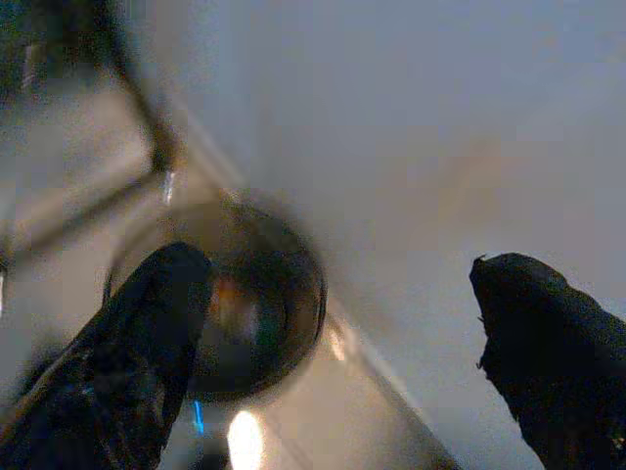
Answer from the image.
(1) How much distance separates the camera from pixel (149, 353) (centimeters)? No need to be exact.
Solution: It's about 7 cm away.
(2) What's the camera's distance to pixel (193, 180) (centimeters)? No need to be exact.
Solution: Pixel (193, 180) sits about 78 cm away.
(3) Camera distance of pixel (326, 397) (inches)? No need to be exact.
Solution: Pixel (326, 397) sits about 27 in away.
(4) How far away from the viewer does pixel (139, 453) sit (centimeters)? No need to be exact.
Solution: It's roughly 6 cm from the lens.
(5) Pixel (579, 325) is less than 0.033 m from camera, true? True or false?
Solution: false
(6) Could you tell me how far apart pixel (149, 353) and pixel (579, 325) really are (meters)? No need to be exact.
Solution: Roughly 0.07 m.
